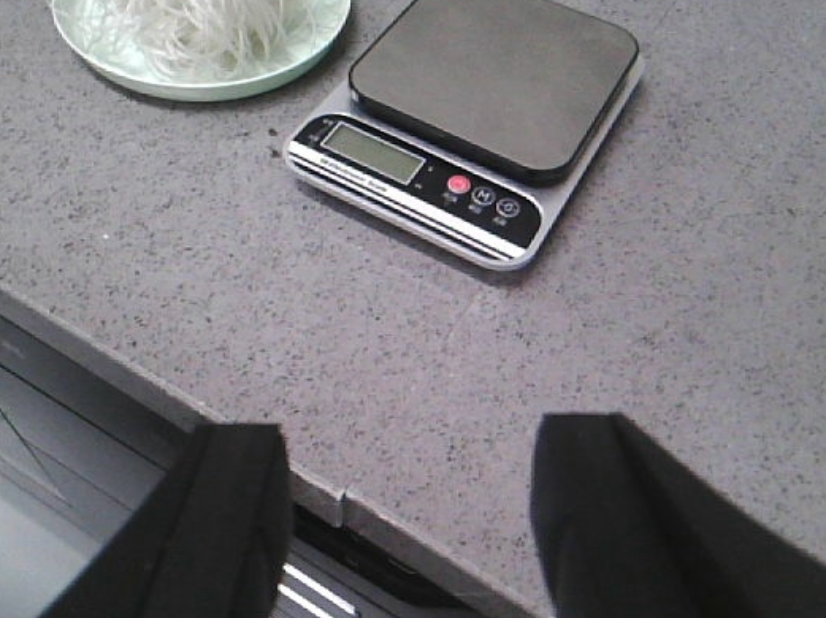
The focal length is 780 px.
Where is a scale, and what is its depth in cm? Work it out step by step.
Pixel: (463, 130)
Opposite edges: (368, 49), (583, 174)
Size in the image = √((583 − 368)² + (174 − 49)²) = 249 px
Real size ≈ 14.2 cm
Distance = focal length × real size ÷ size in the image = 780 × 14.2 ÷ 249 = 44.5 cm
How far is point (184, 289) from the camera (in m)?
0.386
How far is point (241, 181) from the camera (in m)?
0.432
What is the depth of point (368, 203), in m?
0.401
